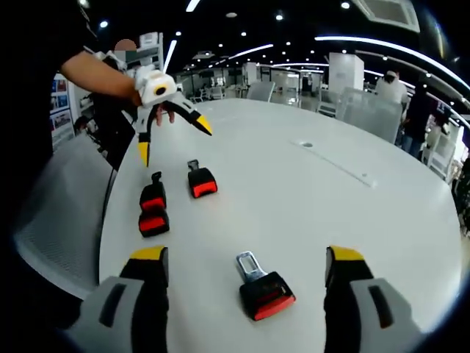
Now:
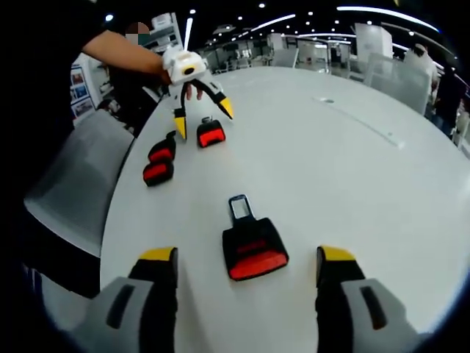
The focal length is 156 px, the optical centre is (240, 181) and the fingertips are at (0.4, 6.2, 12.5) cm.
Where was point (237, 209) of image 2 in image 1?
[245, 265]
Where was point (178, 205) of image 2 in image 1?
[183, 260]
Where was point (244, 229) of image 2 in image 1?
[258, 283]
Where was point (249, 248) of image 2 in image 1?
[266, 297]
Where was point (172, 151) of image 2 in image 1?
[163, 199]
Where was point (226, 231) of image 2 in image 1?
[242, 286]
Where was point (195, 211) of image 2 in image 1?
[203, 266]
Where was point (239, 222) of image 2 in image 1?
[249, 276]
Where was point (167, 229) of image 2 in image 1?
[177, 285]
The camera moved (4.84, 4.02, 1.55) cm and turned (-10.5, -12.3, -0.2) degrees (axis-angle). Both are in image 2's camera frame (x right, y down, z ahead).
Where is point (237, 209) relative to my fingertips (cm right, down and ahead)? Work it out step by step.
In image 1: (245, 265)
Lens distortion: small
Corrected for the turn = (245, 265) rotated by (10.5, 12.3, 0.2) degrees = (277, 233)
Shift in x = 277 − 237 = 40 px
Pixels from centre = 277 − 240 = 37 px
Depth = (focal length × move right − pixels from centre × move ahead) ÷ shift = (156 × 4.84 − 37 × 1.55) ÷ 40 = (755.04 − 57.35) ÷ 40 = 697.69 ÷ 40 = 17.4 cm
Right of the camera = (x − centre x) × depth ÷ focal length = (237 − 240) × 17.4 ÷ 156 = -0.3 cm
Down from the camera = (y − centre y) × depth ÷ focal length = (209 − 181) × 17.4 ÷ 156 = 3.1 cm
From the fingertips = (right, down, depth) − fingertips = (-0.3, 3.1, 17.4) − (0.4, 6.2, 12.5) = (-0.7, -3.1, 4.9) cm
Between the fingers? no
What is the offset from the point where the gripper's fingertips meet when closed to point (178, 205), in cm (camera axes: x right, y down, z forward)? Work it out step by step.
In image 1: (183, 260)
Lens distortion: too large to triangulate
Estimated depth ≈ 19.8 cm
Right of the camera ≈ -8.4 cm
Down from the camera ≈ 3.3 cm
From the fingertips = (right, down, depth) − fingertips = (-8.4, 3.3, 19.8) − (0.4, 6.2, 12.5) = (-8.8, -2.9, 7.3) cm
Between the fingers? no
